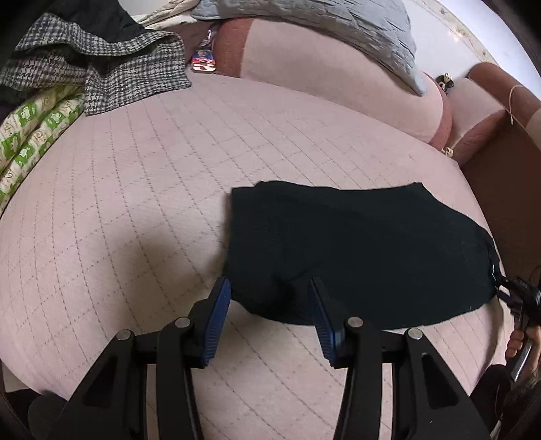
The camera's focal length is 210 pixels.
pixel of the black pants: (355, 250)
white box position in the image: can't see any white box
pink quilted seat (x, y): (135, 202)
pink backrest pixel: (338, 78)
